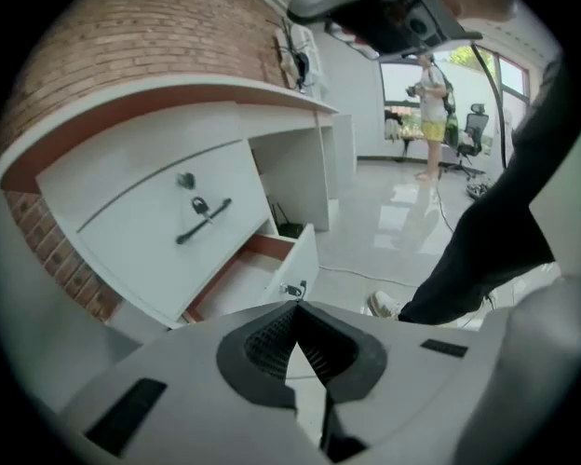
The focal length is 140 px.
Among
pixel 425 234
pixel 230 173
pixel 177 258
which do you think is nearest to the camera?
pixel 177 258

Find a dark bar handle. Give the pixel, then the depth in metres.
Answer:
(202, 220), 0.198 metres

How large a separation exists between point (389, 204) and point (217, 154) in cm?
133.4

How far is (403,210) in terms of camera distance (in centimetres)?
97.9

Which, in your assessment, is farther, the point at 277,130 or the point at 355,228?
the point at 355,228

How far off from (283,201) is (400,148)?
8.296ft

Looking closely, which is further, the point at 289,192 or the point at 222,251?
the point at 289,192

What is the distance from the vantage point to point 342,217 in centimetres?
105.2

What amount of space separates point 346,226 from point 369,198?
51.2 cm

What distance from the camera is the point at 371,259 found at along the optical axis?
2.315ft

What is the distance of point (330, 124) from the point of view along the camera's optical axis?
72.2 centimetres

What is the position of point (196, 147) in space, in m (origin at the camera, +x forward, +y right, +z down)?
(0.166, -0.138, -0.124)

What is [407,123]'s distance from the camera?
164.3 centimetres

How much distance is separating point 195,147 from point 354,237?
35.72 inches

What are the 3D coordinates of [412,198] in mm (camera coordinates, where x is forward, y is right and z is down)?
(1101, 1200, -343)

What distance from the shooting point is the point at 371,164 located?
2.094 meters

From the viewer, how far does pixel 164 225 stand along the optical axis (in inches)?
5.86

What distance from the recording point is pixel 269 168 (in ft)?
2.811
